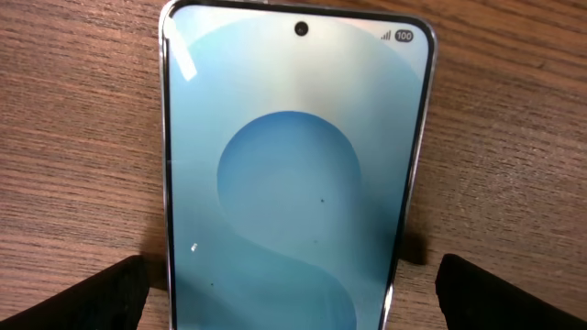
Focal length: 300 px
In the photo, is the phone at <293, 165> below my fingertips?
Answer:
No.
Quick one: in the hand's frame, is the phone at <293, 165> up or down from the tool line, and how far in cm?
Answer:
Shift 3.4 centimeters up to line up.
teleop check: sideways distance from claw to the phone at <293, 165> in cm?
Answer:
0.1 centimeters to the right, more or less.
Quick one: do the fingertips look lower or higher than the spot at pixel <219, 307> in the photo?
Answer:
In the photo, the fingertips appear higher than the spot at pixel <219, 307>.
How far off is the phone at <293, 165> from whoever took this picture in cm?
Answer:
That's 8.7 centimeters.
